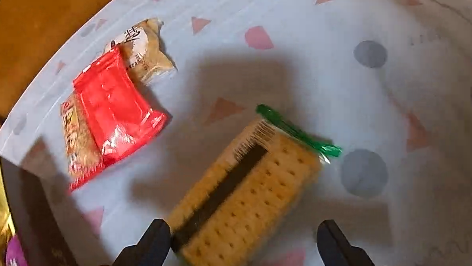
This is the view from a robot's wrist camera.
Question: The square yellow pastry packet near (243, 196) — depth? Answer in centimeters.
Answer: Looks like 12.4cm.

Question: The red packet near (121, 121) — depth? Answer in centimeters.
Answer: Looks like 16.4cm.

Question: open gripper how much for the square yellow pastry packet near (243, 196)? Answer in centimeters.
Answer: Looks like 4.8cm.

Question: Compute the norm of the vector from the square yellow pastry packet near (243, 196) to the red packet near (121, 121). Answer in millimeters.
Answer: Roughly 109mm.

